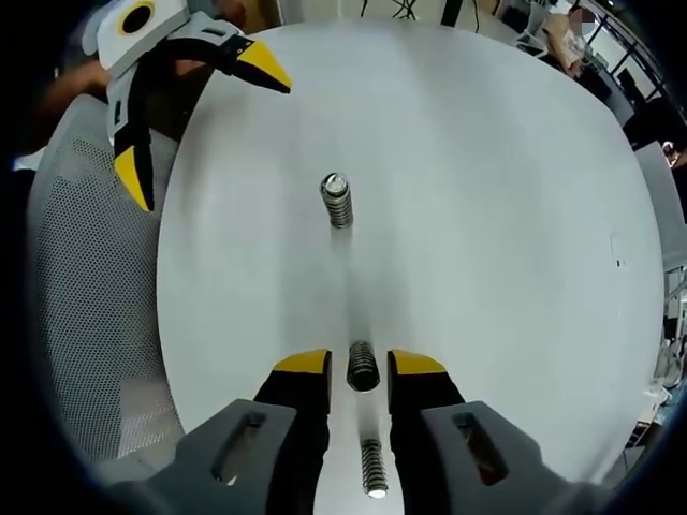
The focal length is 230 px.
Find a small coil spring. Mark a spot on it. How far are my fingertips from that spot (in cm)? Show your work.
Where the fingertips would meet: pixel (359, 357), depth ~ 12.5 cm
Small coil spring: pixel (335, 190), depth ~ 10.9 cm
Forward = object depth - fingertip depth = 10.9 - 12.5 = -1.6 cm
Right of the fingertips ~ -1.2 cm
Down from the fingertips ~ -9.3 cm
Distance = sqrt(forward**2 + right**2 + down**2) = sqrt((-1.6)**2 + (-1.2)**2 + (-9.3)**2) = 9.5 cm
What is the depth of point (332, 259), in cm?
16.0
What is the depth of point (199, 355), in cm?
14.6
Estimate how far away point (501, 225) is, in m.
0.16
